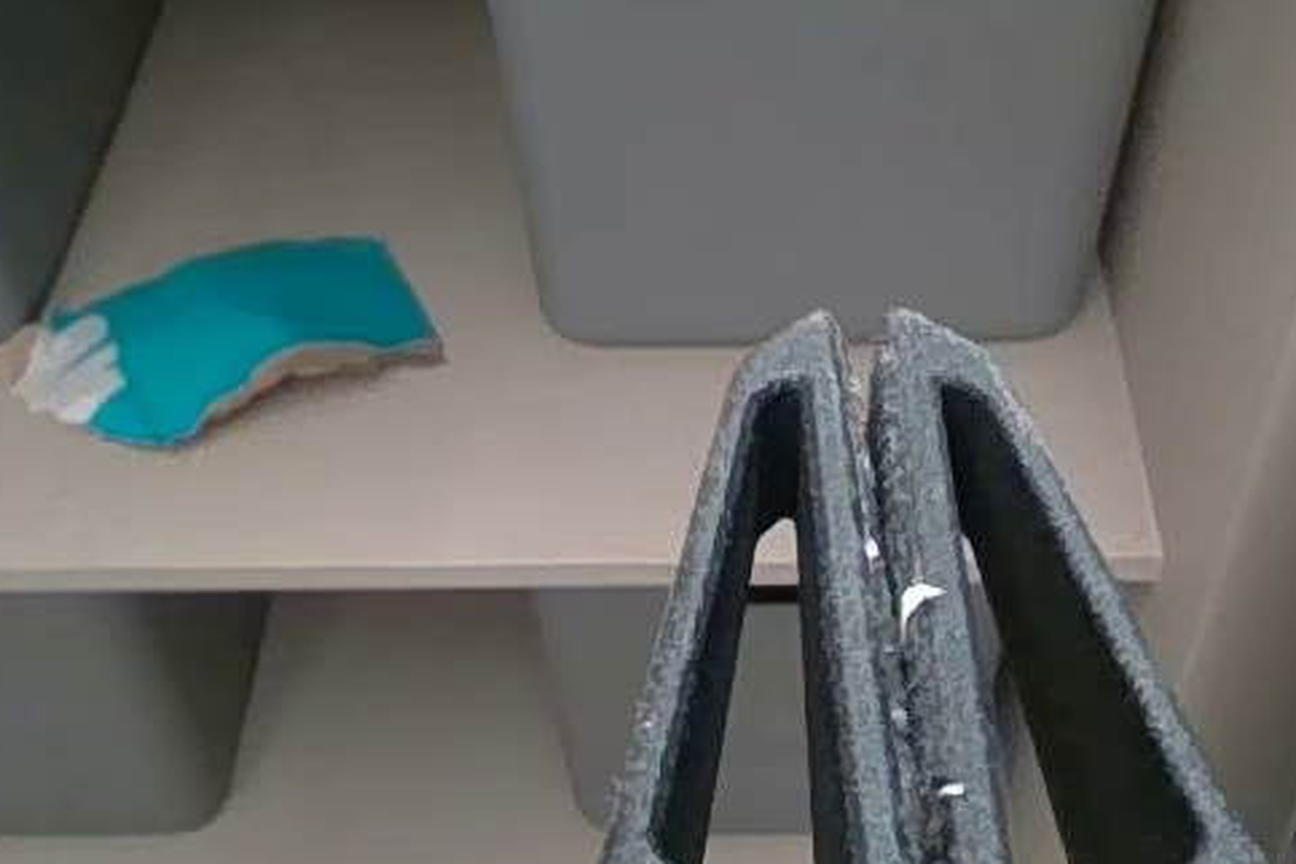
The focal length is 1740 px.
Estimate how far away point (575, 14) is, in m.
0.611
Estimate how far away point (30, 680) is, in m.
0.913
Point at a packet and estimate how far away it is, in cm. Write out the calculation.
Location: (232, 339)
Endpoints: (29, 407), (407, 277)
Size in the image = √((407 − 29)² + (407 − 277)²) = 400 px
Actual size ≈ 16.9 cm
Distance from the camera = focal length × actual size ÷ size in the image = 1740 × 16.9 ÷ 400 = 73.5 cm
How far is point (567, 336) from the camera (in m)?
0.754
